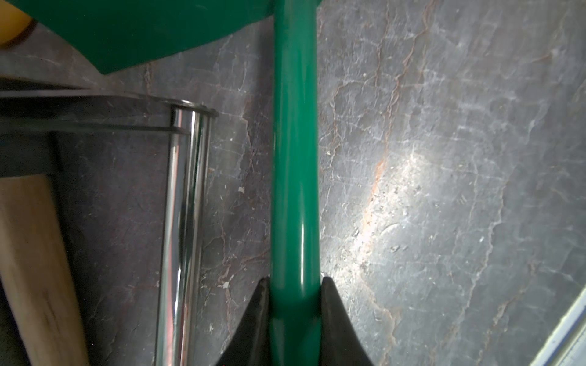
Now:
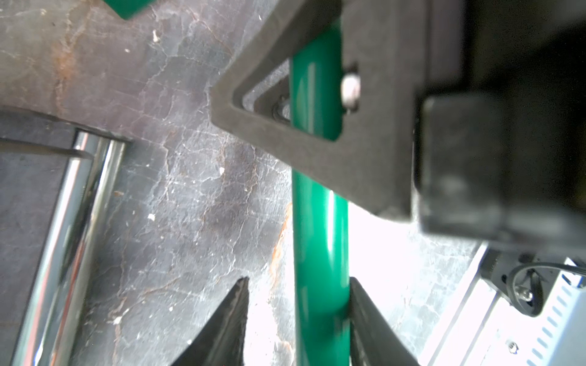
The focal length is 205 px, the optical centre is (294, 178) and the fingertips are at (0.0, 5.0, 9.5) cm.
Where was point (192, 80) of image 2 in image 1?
[260, 41]
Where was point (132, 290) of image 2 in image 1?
[234, 258]
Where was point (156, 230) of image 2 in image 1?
[247, 202]
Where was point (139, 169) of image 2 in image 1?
[224, 144]
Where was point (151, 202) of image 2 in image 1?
[239, 175]
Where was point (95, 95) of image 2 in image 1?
[177, 76]
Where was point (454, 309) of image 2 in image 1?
out of view
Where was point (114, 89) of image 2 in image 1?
[191, 66]
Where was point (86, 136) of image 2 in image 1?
[180, 114]
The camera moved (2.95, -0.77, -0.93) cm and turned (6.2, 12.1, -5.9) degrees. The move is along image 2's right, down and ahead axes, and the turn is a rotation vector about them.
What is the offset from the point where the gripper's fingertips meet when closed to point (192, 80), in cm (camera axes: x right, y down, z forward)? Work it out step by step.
Same point in image 1: (260, 41)
Lens distortion: small
Without the rotation = (260, 41) rotated by (-6.2, -12.1, 5.9) degrees = (230, 60)
Parallax in x = 230 - 192 = 38 px
Pixels from centre = 230 - 294 = -64 px
Depth = (focal length * move right - pixels from centre * move ahead) / parallax = (205 * 2.95 - (-64) * (-0.93)) / 38 = (604.75 - 59.52) / 38 = 545.23 / 38 = 14.3 cm
Right of the camera: about -7.2 cm
Down from the camera: about -6.4 cm
From the fingertips = (right, down, depth) - fingertips = (-7.2, -6.4, 14.3) - (0.0, 5.0, 9.5) = (-7.2, -11.4, 4.8) cm
Between the fingers? no
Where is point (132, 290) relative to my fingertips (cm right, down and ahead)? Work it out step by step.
Same point in image 1: (234, 258)
Lens distortion: small
Without the rotation = (234, 258) rotated by (-6.2, -12.1, 5.9) degrees = (168, 284)
Parallax in x = 168 - 132 = 36 px
Pixels from centre = 168 - 294 = -126 px
Depth = (focal length * move right - pixels from centre * move ahead) / parallax = (205 * 2.95 - (-126) * (-0.93)) / 36 = (604.75 - 117.18) / 36 = 487.57 / 36 = 13.5 cm
Right of the camera: about -10.7 cm
Down from the camera: about 6.9 cm
From the fingertips = (right, down, depth) - fingertips = (-10.7, 6.9, 13.5) - (0.0, 5.0, 9.5) = (-10.7, 1.9, 4.0) cm
Between the fingers? no
